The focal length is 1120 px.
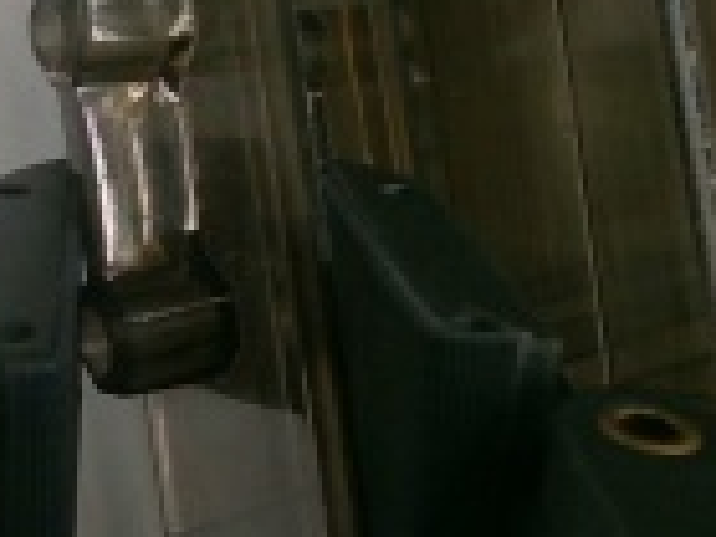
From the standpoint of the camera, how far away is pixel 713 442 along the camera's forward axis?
0.070 meters

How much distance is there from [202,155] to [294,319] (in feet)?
0.044

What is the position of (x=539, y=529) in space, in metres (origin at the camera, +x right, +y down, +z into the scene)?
(0.010, 0.016, 0.073)

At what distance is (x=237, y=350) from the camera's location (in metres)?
0.083

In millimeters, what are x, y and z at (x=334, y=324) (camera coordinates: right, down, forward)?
(-2, 4, 83)

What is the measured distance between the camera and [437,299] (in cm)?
7.3

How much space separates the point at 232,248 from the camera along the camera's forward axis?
8.2 centimetres

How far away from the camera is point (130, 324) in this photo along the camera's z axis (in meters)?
0.077

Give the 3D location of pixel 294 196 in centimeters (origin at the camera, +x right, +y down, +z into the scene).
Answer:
(-0.5, -0.5, 8.1)

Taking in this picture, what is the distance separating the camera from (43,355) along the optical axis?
0.065 meters

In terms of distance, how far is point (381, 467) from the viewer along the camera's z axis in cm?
7.9

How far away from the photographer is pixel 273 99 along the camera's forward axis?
79 mm

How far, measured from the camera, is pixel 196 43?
78mm
